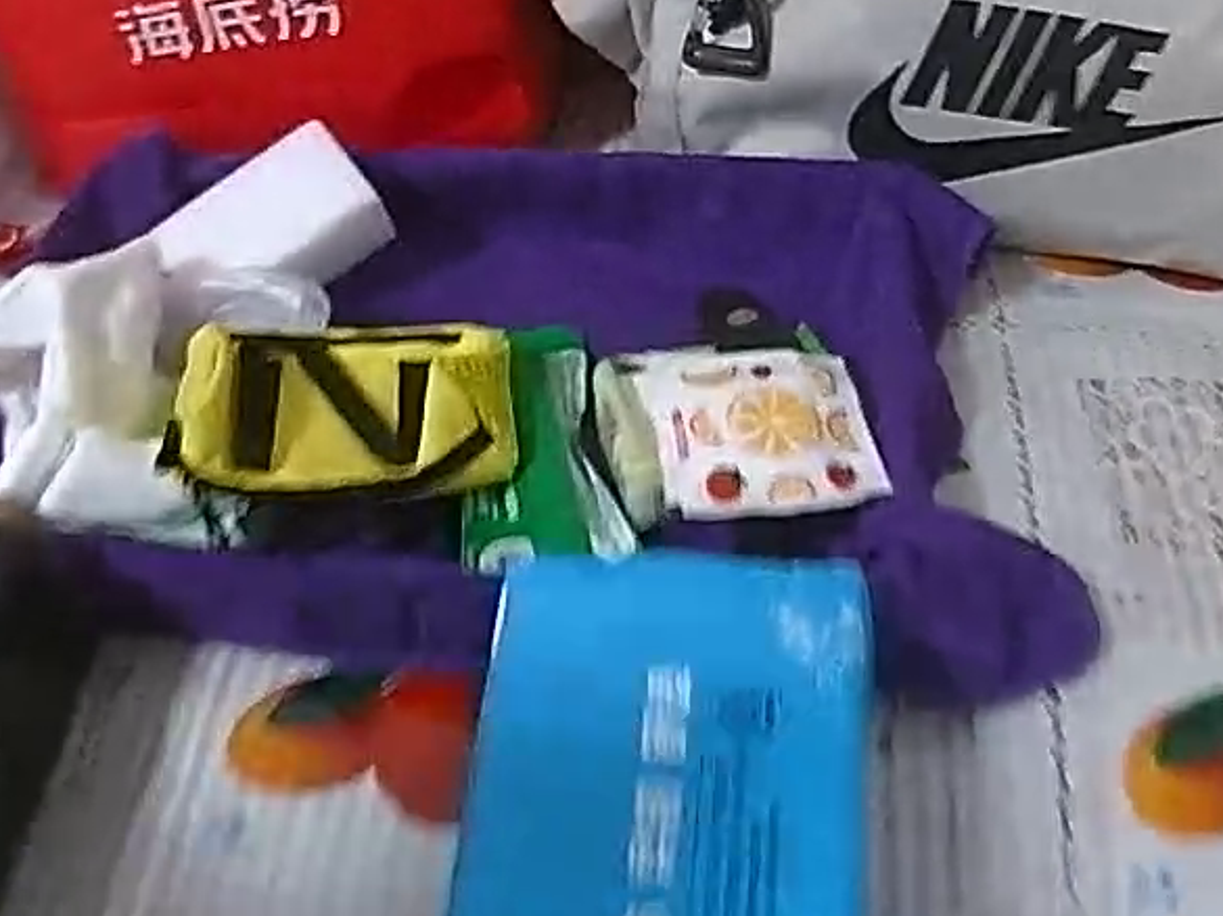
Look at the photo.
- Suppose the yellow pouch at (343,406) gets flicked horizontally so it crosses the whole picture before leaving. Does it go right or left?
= right
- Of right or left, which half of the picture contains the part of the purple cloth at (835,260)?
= right
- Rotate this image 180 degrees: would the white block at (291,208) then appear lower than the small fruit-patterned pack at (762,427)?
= yes
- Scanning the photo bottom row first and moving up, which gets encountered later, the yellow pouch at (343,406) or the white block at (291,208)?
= the white block
